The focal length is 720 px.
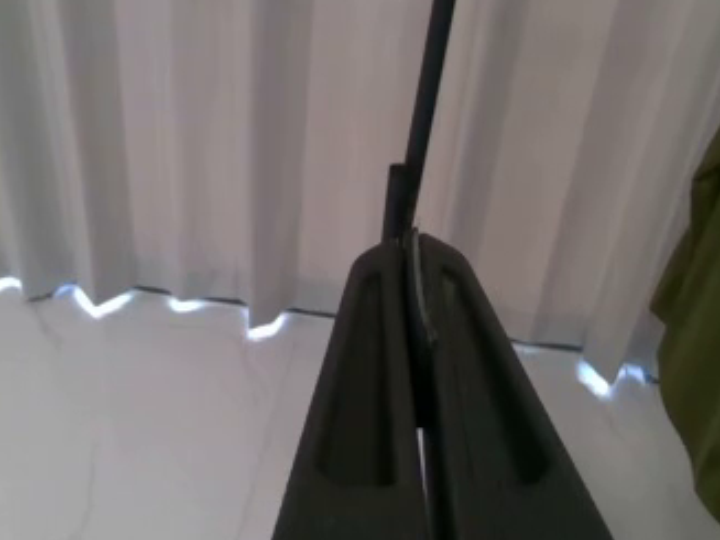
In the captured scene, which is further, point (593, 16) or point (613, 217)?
point (613, 217)

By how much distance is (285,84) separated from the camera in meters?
1.458

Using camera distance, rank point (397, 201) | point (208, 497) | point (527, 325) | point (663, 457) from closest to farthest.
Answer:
point (397, 201), point (208, 497), point (663, 457), point (527, 325)

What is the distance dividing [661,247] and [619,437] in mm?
416

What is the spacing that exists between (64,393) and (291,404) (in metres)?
0.474

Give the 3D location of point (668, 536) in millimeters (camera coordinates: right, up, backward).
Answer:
(581, -502, -1344)

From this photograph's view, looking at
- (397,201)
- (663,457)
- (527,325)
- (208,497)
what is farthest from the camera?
(527,325)

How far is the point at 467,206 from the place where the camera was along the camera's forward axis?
5.140 feet

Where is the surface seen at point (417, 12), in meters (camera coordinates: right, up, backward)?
(0.109, 0.482, -1.348)

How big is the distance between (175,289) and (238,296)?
158 millimetres

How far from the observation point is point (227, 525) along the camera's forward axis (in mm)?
1251

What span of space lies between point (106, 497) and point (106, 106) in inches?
31.30

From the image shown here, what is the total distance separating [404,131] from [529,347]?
2.141 ft

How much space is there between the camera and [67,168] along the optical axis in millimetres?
1553

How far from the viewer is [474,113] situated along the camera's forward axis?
4.741 ft

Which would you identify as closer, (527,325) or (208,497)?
(208,497)

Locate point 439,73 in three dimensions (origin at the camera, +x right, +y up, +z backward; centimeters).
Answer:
(7.5, 18.2, -67.1)

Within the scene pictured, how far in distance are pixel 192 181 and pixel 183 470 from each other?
0.631 metres

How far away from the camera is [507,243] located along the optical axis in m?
1.641

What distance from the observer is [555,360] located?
1746mm

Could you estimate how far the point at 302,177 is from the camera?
160.0cm

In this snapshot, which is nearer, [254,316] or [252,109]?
[252,109]

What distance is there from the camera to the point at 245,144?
1.477m
